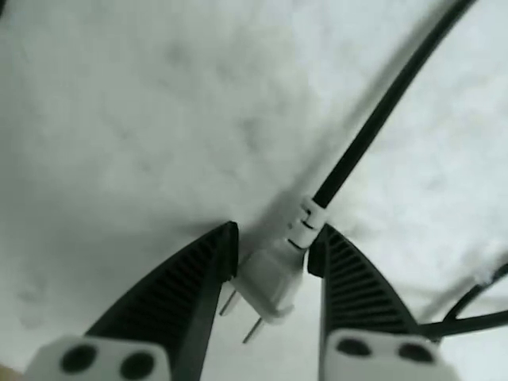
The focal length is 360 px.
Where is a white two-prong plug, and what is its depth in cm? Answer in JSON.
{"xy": [267, 281], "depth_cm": 12.5}
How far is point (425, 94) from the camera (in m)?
0.101
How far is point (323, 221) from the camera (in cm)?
11.7
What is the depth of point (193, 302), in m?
0.094
